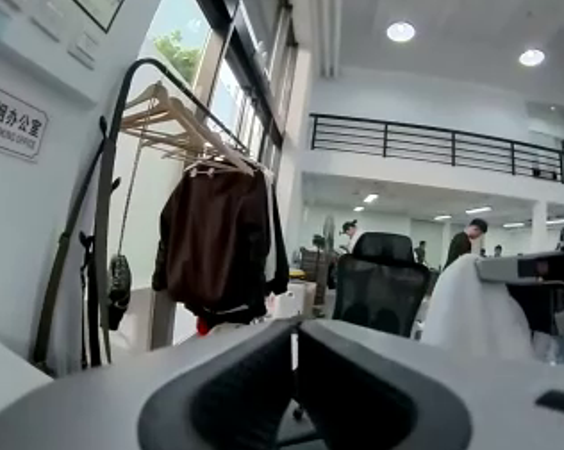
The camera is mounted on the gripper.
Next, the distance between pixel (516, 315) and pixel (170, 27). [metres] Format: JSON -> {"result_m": 1.9}
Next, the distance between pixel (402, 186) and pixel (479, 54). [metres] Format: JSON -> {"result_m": 3.5}
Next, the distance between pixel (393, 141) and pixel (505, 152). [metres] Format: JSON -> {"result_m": 2.8}
